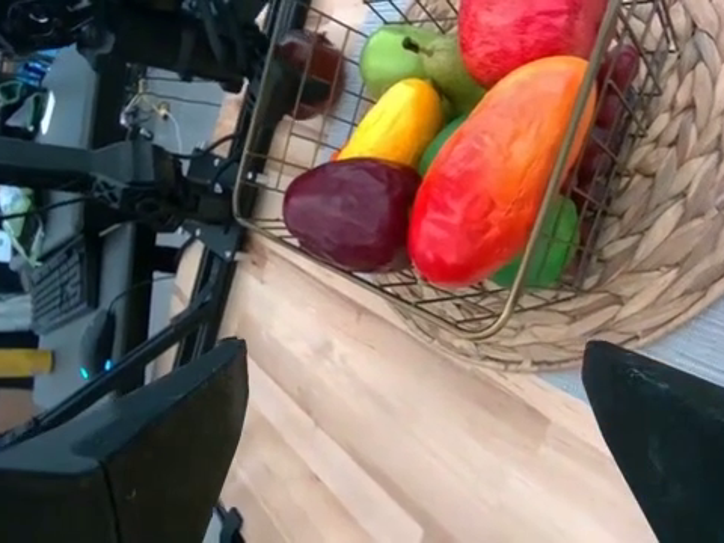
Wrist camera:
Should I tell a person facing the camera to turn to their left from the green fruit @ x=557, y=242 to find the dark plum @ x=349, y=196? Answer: no
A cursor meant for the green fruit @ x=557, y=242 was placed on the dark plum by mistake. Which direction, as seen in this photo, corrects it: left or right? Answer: right
